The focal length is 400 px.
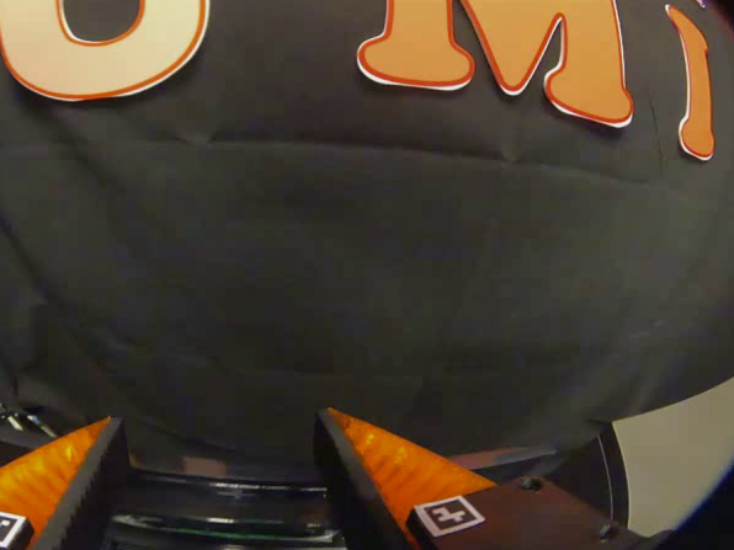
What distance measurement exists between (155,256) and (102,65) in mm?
272

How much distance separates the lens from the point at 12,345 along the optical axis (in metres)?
0.49

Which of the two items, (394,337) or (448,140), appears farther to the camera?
(394,337)

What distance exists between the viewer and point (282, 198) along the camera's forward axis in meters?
0.41

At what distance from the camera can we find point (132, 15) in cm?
25.6

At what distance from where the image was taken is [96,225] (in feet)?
1.31

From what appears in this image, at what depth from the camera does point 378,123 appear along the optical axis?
36.7 centimetres

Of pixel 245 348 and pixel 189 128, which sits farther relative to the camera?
pixel 245 348

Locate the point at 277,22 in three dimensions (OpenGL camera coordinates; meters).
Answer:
(-0.057, 0.267, -0.292)

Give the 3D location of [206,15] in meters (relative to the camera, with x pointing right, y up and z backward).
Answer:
(-0.122, 0.282, -0.274)

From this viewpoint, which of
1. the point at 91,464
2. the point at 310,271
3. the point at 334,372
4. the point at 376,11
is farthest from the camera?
the point at 334,372

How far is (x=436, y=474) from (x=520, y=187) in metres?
0.40

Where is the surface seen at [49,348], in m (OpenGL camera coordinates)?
(-0.549, -0.168, -0.533)

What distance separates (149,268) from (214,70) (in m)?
0.29

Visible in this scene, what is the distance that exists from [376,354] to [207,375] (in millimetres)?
265

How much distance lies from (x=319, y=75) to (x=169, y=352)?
0.49 meters

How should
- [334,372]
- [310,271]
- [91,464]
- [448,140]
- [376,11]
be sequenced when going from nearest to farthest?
1. [91,464]
2. [376,11]
3. [448,140]
4. [310,271]
5. [334,372]

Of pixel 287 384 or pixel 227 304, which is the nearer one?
pixel 227 304

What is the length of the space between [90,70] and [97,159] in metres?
0.12

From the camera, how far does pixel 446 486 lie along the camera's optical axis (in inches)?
3.82

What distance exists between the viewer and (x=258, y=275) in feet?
1.52

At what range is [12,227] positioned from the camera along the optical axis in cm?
38.0

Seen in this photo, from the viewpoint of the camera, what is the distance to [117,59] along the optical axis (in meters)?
0.28
